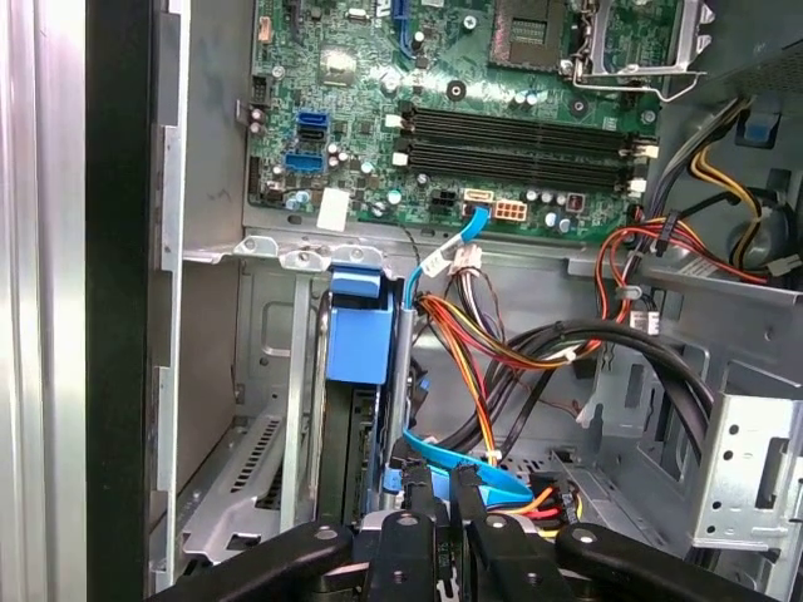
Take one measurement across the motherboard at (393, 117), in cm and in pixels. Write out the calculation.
True size: about 24.7 cm
Endpoints: (248, 115), (656, 122)
Size in the image = sqrt((656 - 248)^2 + (122 - 115)^2) = 408 px
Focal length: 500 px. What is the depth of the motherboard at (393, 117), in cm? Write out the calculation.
Depth = focal length * true size / size in the image = 500 * 24.7 / 408 = 30.3 cm
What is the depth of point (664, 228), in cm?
27.8
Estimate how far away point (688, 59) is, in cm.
27.5
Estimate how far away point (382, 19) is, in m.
0.292
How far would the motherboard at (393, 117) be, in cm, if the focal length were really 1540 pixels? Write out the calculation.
Depth = focal length * true size / size in the image = 1540 * 24.7 / 408 = 93.2 cm
